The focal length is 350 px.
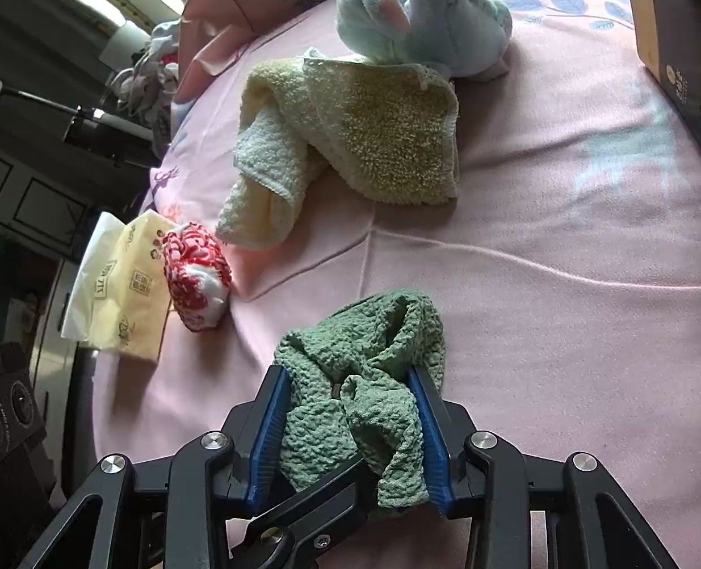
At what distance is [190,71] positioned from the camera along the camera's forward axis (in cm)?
44.7

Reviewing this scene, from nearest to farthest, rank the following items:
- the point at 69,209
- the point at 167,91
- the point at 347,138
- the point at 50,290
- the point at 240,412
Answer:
the point at 240,412, the point at 347,138, the point at 167,91, the point at 50,290, the point at 69,209

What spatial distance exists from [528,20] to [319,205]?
192mm

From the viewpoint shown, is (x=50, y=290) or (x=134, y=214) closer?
(x=50, y=290)

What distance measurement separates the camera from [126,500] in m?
0.054

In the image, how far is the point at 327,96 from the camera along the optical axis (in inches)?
6.16

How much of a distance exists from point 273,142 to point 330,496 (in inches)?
7.05

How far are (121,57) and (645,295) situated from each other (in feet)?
4.197

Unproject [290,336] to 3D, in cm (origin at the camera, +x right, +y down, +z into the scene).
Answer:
(-2.3, 2.0, 13.0)

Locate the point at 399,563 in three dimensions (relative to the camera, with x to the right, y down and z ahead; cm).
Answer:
(1.9, 10.4, 9.9)

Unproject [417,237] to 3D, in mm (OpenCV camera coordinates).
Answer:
(30, -21, 154)

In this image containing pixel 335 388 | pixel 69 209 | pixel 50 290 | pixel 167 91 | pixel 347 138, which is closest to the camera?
pixel 335 388

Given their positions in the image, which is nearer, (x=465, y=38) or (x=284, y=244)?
(x=465, y=38)

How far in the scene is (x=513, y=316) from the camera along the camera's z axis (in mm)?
117

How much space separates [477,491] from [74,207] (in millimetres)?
2527

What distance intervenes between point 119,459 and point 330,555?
0.099m

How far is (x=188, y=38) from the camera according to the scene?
45.0 centimetres

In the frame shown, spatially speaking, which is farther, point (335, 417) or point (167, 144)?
point (167, 144)

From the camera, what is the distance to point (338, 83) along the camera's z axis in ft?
0.501

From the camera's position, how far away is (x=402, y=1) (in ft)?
0.400

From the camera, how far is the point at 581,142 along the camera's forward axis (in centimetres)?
12.1

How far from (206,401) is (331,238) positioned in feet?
0.412

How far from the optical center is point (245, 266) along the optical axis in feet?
0.731
